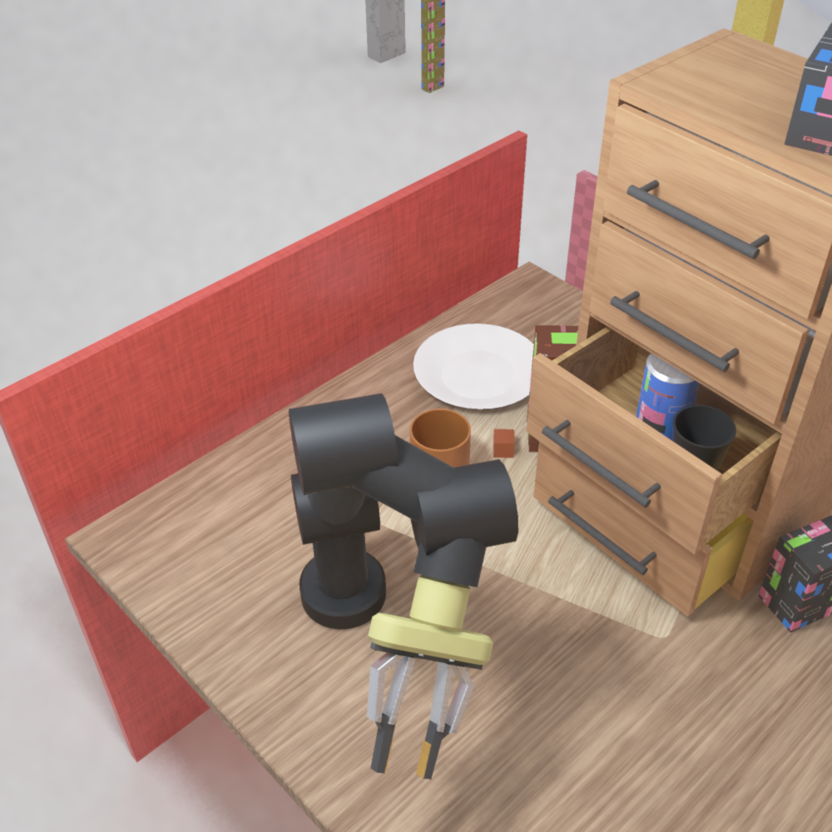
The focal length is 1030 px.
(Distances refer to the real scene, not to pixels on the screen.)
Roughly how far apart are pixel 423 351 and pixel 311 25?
9.814 ft

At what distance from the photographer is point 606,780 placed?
1148mm

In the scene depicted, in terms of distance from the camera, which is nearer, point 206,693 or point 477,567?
point 477,567

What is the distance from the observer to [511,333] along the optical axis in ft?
5.53

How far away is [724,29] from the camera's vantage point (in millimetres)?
1177

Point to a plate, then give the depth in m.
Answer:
[475, 365], 1.656 m

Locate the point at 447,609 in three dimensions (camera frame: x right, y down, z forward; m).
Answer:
(0.029, 0.183, 0.975)

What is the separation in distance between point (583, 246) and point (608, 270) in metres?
0.75

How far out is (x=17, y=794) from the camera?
71.92 inches

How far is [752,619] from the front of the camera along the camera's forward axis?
1.30 metres

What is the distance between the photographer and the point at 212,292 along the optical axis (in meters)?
1.42

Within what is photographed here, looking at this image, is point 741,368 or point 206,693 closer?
point 741,368

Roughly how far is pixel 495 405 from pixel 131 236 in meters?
1.90

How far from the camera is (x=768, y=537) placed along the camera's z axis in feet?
4.12

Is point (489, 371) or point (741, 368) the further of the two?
point (489, 371)

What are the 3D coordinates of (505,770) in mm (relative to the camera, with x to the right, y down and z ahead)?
(100, 398, 1158)

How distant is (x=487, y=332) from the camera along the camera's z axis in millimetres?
1694

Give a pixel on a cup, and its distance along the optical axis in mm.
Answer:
(704, 433), 1250 mm

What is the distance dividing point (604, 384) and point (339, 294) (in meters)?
0.46
